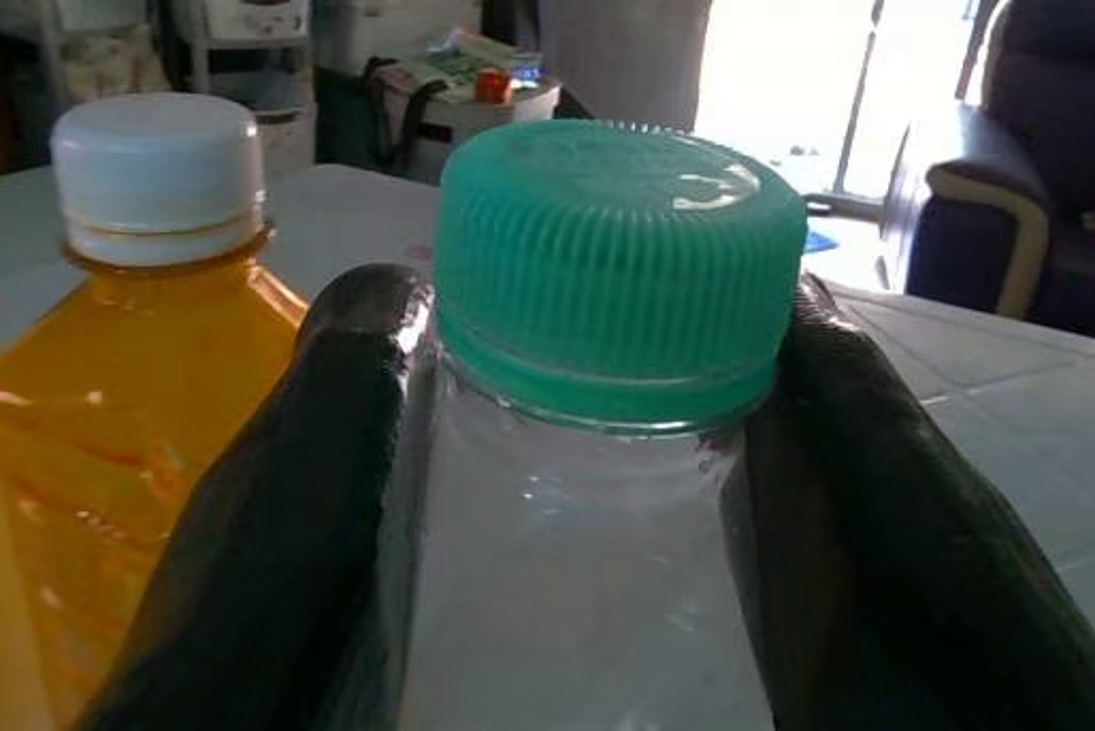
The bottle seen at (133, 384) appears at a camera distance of 0.13 m.
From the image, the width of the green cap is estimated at 0.03 m.
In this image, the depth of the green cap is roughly 0.06 m.
